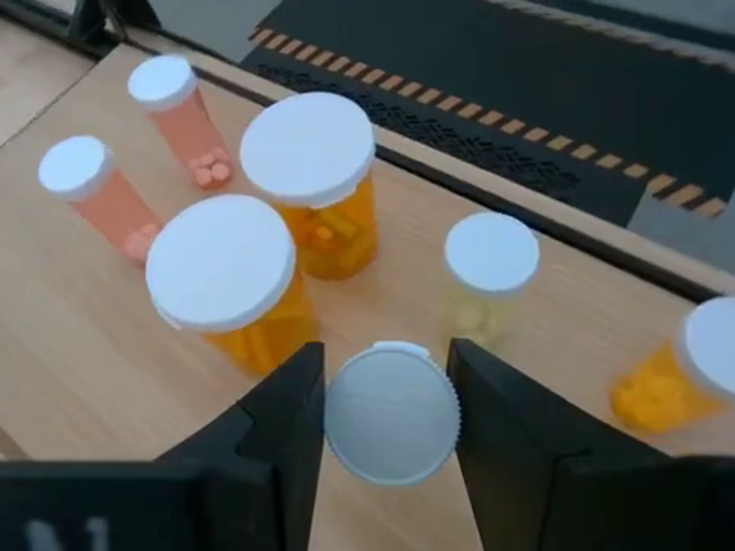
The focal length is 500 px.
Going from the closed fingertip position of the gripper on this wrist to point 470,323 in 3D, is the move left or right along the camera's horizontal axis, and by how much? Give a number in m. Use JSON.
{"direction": "right", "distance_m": 0.033}

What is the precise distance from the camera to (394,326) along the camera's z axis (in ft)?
0.664

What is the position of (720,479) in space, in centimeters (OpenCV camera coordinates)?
(2.6, 1.5, 3.9)

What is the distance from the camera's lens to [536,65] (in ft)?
4.757

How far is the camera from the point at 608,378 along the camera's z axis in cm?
18.5

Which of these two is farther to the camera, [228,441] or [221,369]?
[221,369]

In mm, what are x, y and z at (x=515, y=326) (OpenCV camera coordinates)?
(57, 20, 196)

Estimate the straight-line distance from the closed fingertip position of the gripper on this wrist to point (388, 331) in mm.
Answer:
92

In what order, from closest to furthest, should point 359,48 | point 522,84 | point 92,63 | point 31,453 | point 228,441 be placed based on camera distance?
1. point 228,441
2. point 31,453
3. point 92,63
4. point 522,84
5. point 359,48

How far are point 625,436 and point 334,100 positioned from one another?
5.45 inches

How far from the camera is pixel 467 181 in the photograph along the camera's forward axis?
0.868 ft

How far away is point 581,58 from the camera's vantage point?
1444 millimetres

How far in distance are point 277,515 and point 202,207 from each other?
11.0cm

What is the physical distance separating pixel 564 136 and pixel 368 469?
54.54 inches

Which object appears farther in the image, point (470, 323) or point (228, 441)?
point (470, 323)

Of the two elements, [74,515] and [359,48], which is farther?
[359,48]

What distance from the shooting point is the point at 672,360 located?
0.145 m

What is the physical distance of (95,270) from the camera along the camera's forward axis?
0.747 ft

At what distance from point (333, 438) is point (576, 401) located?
0.123 m

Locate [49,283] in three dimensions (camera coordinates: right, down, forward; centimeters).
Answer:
(-15.2, 0.4, 22.6)

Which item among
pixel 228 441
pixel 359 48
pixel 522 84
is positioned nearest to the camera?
pixel 228 441

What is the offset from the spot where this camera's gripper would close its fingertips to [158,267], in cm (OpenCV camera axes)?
(-6.6, -2.2, 3.5)

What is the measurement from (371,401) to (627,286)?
14.8cm

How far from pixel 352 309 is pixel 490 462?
5.13 inches

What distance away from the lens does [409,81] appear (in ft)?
4.838

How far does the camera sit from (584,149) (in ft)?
4.243

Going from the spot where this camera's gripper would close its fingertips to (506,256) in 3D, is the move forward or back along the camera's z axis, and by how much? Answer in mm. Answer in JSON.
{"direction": "forward", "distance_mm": 33}
